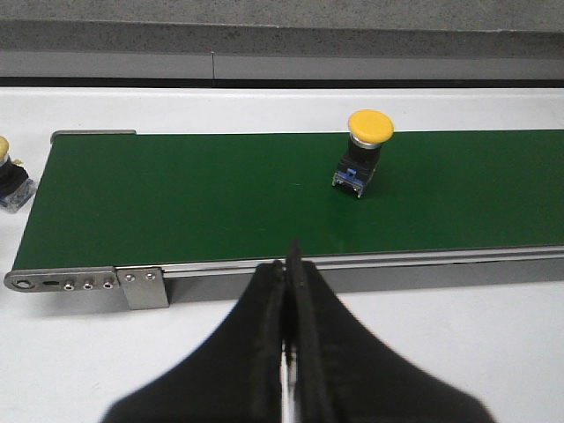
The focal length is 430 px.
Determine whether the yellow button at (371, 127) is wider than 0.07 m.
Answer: no
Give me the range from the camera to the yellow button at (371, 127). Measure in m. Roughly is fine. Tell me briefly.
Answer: About 0.35 m.
